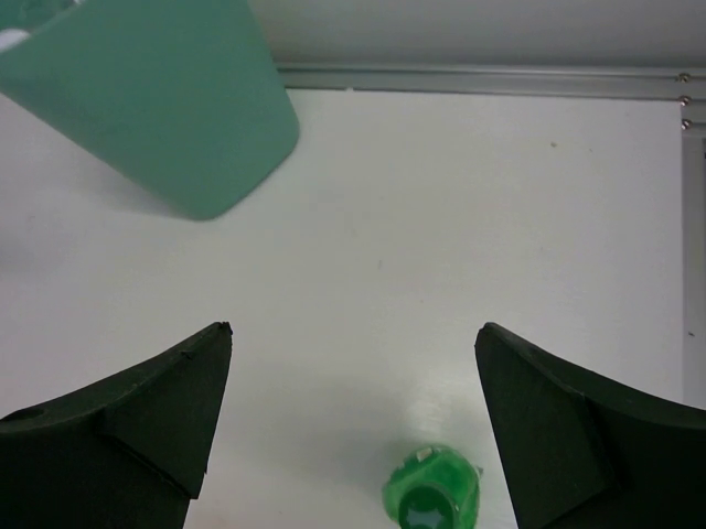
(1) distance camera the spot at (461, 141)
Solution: The camera is 46.8 cm from the spot at (461, 141).
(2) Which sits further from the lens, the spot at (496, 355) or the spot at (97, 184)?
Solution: That's the spot at (97, 184).
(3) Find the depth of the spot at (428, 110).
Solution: Roughly 49.1 cm.
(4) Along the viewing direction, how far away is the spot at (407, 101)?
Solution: It's 50.1 cm away.
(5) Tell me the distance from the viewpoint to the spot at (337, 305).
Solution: Estimated at 43.5 cm.
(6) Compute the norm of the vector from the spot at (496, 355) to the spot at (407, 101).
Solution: It comes to 43.4 cm.
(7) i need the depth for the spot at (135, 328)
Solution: The camera is 47.4 cm from the spot at (135, 328).
